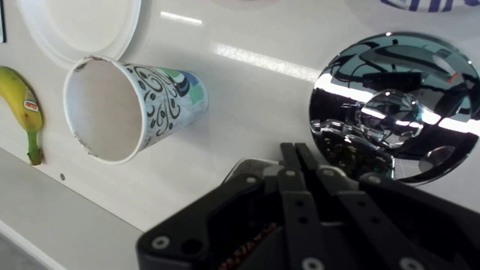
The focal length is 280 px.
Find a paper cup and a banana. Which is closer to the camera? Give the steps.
Paper cup: pixel (132, 102), depth ≈ 26.0 cm
Banana: pixel (15, 92), depth ≈ 41.0 cm
Depths: 26.0 < 41.0
Answer: paper cup
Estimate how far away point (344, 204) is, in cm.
9.7
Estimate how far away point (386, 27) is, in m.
0.223
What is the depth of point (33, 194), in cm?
41.4
